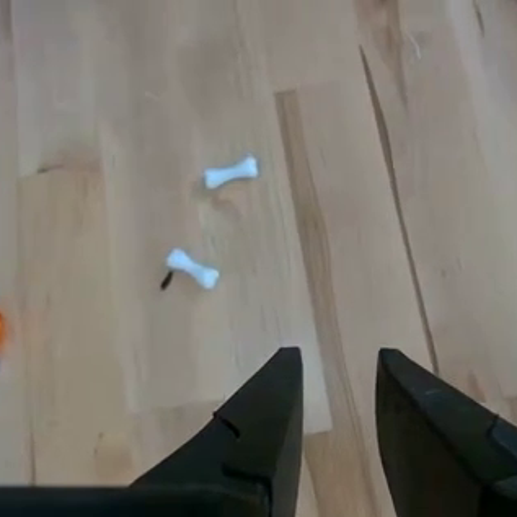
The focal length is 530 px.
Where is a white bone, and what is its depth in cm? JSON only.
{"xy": [180, 261], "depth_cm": 23.5}
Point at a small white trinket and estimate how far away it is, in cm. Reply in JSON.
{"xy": [242, 170], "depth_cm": 24.1}
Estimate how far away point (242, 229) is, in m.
0.237
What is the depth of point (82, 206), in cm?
25.1
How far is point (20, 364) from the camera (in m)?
0.239
